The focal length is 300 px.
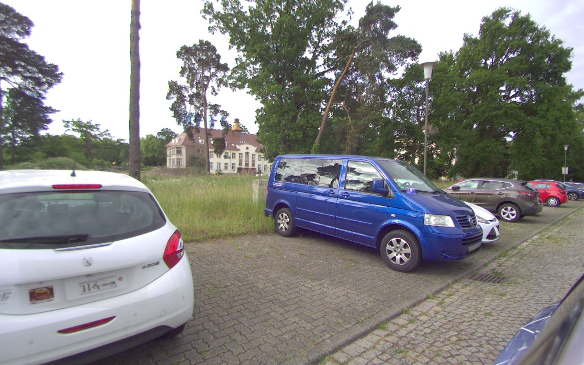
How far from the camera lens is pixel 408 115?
43438mm

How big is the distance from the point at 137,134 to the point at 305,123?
2360cm

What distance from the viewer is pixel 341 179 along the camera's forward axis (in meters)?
6.09

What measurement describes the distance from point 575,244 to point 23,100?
47.5 m

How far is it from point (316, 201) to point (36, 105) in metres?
42.7

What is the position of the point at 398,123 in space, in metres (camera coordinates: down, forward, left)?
(-7.35, 41.36, -15.05)

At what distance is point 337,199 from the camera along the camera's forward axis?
6.03 meters

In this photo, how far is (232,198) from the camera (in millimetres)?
8744

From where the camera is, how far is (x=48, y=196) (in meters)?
2.20

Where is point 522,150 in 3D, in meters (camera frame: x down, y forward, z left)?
(-3.97, 43.08, -33.48)

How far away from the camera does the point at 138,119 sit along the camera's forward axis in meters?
14.1

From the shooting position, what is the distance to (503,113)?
41.9 m

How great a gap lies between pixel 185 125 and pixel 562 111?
176 ft

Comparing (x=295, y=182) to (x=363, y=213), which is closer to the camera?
(x=363, y=213)

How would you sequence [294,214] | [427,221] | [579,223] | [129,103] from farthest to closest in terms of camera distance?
[129,103], [579,223], [294,214], [427,221]

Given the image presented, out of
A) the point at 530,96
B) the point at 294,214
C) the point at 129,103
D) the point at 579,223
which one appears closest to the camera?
the point at 294,214

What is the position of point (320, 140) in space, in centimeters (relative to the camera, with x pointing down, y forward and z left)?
(-469, 3865, -418)

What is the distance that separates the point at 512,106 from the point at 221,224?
47.6 m

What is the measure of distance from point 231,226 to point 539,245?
7.52 meters

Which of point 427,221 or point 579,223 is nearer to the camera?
point 427,221

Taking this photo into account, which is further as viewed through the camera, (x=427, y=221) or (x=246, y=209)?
(x=246, y=209)

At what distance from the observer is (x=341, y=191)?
6005mm

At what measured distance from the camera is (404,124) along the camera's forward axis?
1503 inches
